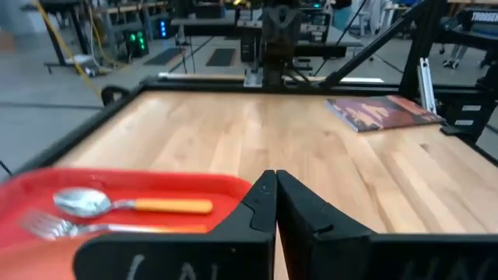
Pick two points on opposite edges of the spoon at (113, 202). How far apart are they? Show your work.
Real size ≈ 19.4 cm
Opposite edges: (54, 202), (212, 202)
Size in pixels = 212 - 54 = 158 px
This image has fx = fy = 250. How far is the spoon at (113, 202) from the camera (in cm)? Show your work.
Depth = focal length · real size / size in pixels = 250 · 19.4 / 158 = 30.7 cm
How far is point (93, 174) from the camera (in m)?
0.365
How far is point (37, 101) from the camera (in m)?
3.182
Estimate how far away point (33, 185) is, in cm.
35.2
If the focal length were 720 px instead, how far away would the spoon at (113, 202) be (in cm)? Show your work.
Depth = focal length · real size / size in pixels = 720 · 19.4 / 158 = 88.4 cm
